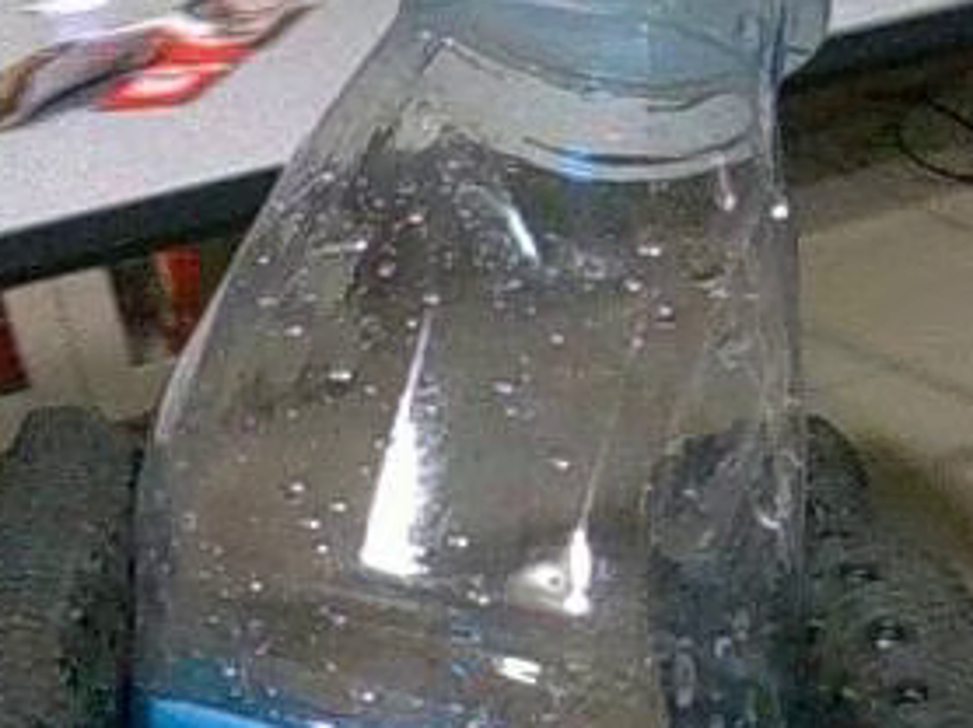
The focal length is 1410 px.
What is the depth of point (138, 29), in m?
0.678
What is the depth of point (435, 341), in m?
0.078
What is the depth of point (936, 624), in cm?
7.3
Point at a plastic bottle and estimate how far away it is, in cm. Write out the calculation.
Location: (470, 498)
Endpoints: (154, 439), (800, 489)
Size in pixels = sqrt((800 - 154)**2 + (489 - 439)**2) = 648 px
Physical size ~ 3.7 cm
Depth = focal length * physical size / size in pixels = 1410 * 3.7 / 648 = 8.1 cm
